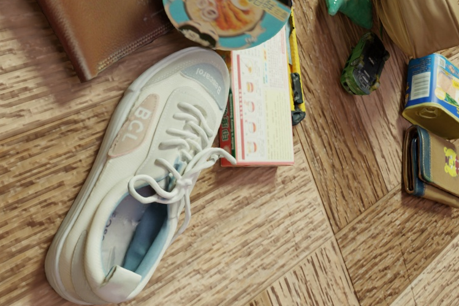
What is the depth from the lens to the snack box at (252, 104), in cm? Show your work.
Edges: (284, 26), (289, 165)
Actual span parallel to the image plane ≈ 14.0 cm
Span in the image = √((289 - 284)² + (165 - 26)²) = 139 px
Focal length ≈ 560 px
Depth = focal length · actual span / span in the image = 560 · 14.0 / 139 = 56.4 cm
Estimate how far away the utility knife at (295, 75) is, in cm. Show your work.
Edges: (292, 11), (298, 124)
Actual span parallel to the image plane ≈ 12.3 cm
Span in the image = √((298 - 292)² + (124 - 11)²) = 113 px
Depth = focal length · actual span / span in the image = 560 · 12.3 / 113 = 61.0 cm
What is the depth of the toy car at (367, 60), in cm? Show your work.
Edges: (376, 35), (351, 93)
Actual span parallel to the image plane ≈ 7.7 cm
Span in the image = √((376 - 351)² + (93 - 35)²) = 63 px
Depth = focal length · actual span / span in the image = 560 · 7.7 / 63 = 68.4 cm
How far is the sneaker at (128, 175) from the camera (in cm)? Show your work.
Edges: (214, 50), (87, 304)
Actual span parallel to the image plane ≈ 22.6 cm
Span in the image = √((214 - 87)² + (304 - 50)²) = 284 px
Depth = focal length · actual span / span in the image = 560 · 22.6 / 284 = 44.6 cm
